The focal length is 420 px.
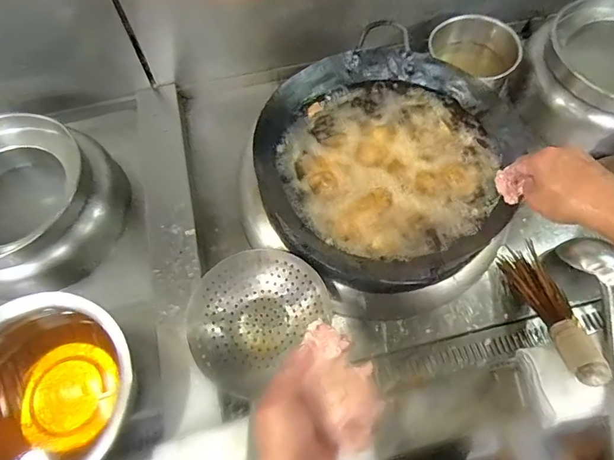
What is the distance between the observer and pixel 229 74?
107.1 cm

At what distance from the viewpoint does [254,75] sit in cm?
107.8

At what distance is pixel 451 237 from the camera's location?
0.648 m

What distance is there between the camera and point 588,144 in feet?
3.035

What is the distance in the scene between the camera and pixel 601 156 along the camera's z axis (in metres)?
0.924

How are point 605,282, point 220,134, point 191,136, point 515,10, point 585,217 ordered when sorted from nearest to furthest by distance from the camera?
point 585,217 → point 605,282 → point 191,136 → point 220,134 → point 515,10

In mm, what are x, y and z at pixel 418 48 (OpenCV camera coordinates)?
(284, -462, 1067)

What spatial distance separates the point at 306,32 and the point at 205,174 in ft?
1.366

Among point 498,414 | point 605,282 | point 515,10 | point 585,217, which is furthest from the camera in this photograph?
point 515,10

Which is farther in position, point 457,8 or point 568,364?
point 457,8

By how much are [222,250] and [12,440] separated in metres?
0.473

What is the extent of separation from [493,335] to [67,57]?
3.684 ft

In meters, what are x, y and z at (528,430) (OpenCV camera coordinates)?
(0.330, 0.299, 0.626)

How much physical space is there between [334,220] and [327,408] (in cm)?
32.1

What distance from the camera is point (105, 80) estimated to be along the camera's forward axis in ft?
3.400

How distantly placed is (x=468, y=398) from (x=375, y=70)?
23.95 inches

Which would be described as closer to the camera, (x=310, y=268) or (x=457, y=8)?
(x=310, y=268)

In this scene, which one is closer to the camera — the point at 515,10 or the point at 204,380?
the point at 204,380

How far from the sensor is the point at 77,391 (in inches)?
29.03

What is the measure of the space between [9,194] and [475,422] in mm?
973

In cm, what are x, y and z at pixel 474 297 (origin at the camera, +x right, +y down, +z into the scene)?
(32.1, 13.0, 80.5)

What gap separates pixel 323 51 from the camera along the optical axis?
1032mm

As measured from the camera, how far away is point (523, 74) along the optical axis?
994 mm
